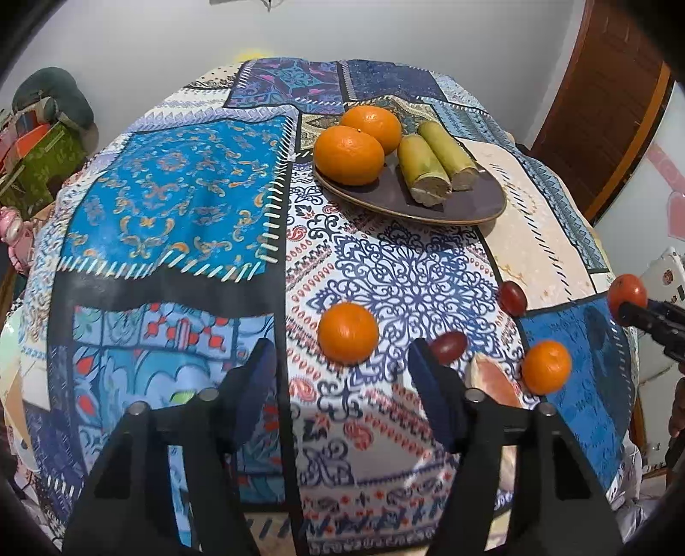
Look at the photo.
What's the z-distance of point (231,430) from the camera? 0.060 metres
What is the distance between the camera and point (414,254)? 0.198 metres
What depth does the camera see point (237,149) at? 0.259 metres
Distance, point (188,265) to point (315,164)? 0.132 metres
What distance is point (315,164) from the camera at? 0.212 metres
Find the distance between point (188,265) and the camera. 0.161 metres
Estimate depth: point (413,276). 0.185 metres
